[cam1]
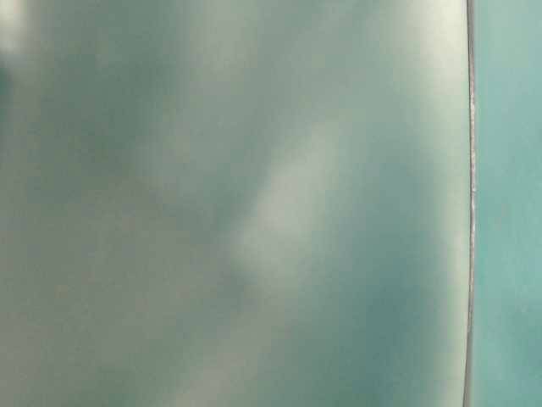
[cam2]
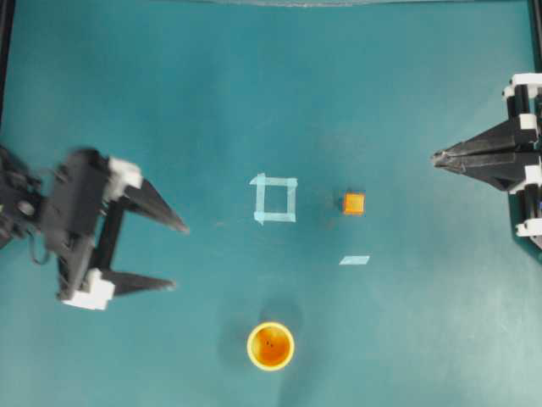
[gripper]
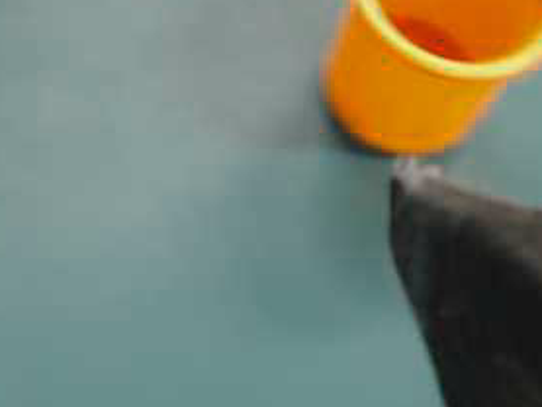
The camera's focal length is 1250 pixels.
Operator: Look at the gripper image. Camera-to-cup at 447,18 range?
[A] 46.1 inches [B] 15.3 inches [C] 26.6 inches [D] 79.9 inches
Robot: B
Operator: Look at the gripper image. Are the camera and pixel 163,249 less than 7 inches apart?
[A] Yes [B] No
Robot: B
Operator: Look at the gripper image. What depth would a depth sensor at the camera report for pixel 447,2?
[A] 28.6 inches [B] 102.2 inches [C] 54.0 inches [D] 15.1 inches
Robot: D
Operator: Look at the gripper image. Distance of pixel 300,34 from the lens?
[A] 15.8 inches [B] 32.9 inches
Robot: A
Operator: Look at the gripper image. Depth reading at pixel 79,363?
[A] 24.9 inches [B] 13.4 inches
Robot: B
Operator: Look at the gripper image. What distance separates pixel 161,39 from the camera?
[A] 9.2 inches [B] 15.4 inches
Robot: B
